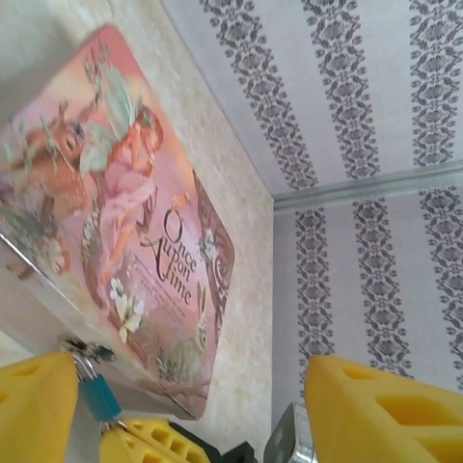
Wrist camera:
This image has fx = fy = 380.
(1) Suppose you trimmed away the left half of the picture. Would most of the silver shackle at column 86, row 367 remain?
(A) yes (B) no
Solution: B
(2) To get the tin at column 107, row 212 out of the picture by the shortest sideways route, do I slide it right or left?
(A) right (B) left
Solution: B
